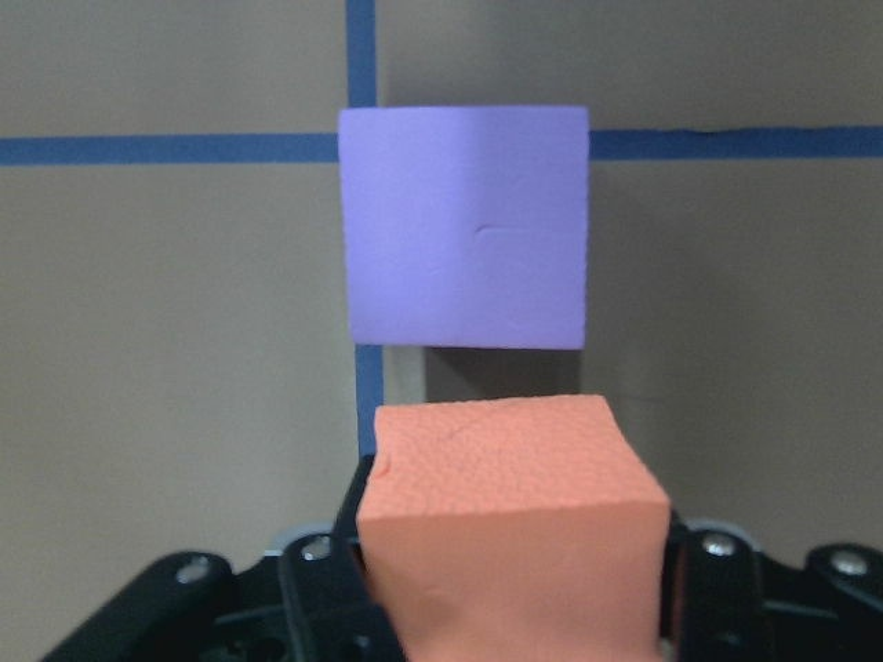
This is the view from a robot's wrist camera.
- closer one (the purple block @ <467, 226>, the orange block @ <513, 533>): the orange block
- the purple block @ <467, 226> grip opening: 0.060 meters
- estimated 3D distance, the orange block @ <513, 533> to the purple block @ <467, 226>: 0.077 meters
